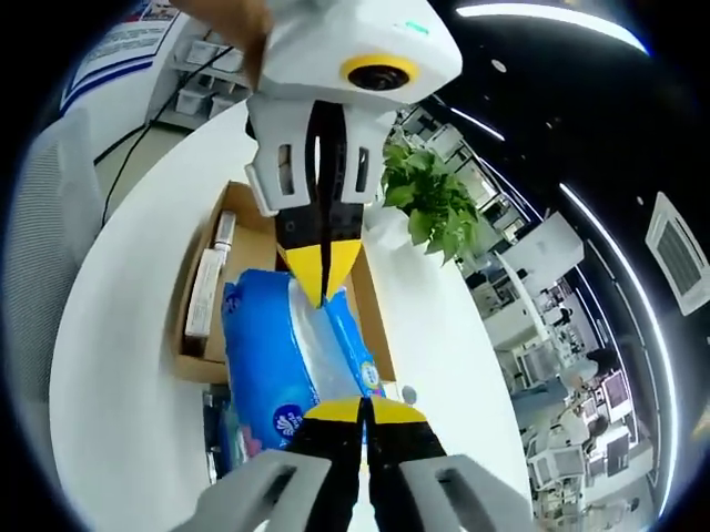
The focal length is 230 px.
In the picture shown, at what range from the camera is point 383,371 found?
363 mm

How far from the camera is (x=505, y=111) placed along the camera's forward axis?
112.81 inches

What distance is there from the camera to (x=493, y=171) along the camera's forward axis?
16.662 ft

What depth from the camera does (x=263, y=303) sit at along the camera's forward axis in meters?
0.132

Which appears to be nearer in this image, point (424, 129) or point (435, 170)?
point (435, 170)

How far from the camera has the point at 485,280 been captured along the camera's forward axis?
3.555 m

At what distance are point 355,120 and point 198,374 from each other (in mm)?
258

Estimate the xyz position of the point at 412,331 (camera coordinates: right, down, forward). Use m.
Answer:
(0.110, 0.106, 0.537)

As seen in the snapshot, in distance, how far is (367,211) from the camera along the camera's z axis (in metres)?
0.768

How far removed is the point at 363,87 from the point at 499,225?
639.3cm

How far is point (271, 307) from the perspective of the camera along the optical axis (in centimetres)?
13.2

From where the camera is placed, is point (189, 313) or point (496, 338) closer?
point (189, 313)

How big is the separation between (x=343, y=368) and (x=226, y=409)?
15.2 centimetres

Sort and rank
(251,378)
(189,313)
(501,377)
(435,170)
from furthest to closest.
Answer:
(501,377) → (435,170) → (189,313) → (251,378)

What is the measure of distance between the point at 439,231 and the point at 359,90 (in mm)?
545

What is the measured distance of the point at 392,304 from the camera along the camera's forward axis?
1.801 ft

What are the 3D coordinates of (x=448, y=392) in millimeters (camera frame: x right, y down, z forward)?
(199, 252, 492)
